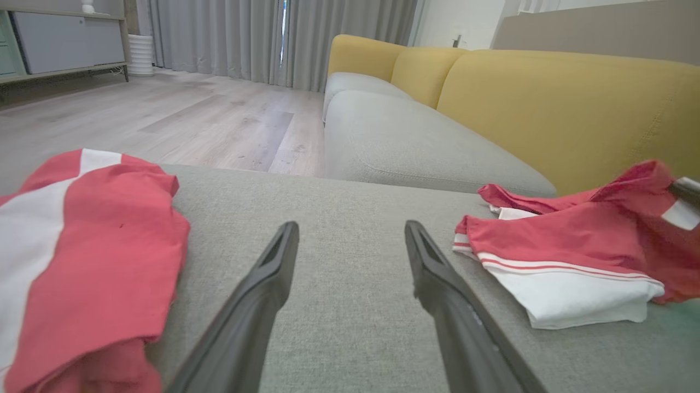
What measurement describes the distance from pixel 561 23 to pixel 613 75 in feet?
2.48

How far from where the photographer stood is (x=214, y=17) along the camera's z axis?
2.87 meters

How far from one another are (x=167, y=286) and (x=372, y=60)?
2718 mm

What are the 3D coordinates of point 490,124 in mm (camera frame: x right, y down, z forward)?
(547, -332, 1040)

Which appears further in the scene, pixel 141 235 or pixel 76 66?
pixel 76 66

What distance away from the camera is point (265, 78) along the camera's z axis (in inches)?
127.29

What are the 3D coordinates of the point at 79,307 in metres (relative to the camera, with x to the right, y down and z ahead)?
(-0.126, 0.046, 0.117)

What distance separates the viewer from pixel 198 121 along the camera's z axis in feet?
5.27

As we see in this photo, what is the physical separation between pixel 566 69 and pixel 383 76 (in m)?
1.97

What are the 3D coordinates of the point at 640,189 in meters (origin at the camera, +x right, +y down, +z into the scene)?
(0.294, -0.020, 0.258)

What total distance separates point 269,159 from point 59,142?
904 millimetres

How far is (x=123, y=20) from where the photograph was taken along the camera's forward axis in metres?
2.00

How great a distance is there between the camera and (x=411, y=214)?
315 mm

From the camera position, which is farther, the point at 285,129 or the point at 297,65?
the point at 297,65

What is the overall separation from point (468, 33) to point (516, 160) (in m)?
1.57

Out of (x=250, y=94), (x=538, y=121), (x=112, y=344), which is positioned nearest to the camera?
(x=112, y=344)

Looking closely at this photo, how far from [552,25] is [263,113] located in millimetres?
1797

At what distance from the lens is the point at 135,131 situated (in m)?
1.34

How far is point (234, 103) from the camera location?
2.13 metres

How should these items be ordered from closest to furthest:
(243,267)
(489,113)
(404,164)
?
(243,267) → (404,164) → (489,113)

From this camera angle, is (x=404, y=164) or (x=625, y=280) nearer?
(x=625, y=280)

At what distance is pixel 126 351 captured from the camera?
0.11 metres

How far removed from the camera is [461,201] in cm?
38.6
